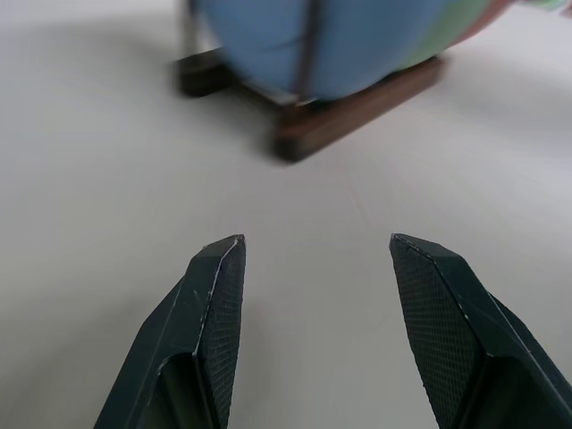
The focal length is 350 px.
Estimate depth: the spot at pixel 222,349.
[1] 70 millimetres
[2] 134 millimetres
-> 1
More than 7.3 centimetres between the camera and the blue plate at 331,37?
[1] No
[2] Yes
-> 2
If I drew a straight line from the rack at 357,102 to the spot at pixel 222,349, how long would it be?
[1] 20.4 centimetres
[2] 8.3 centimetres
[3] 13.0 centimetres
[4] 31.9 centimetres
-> 1
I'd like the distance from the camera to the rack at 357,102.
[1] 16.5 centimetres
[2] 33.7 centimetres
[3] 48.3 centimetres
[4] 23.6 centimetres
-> 4
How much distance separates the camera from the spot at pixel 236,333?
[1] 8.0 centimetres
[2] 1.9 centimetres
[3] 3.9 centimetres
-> 1
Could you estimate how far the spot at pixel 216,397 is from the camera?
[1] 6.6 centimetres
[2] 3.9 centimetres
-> 1
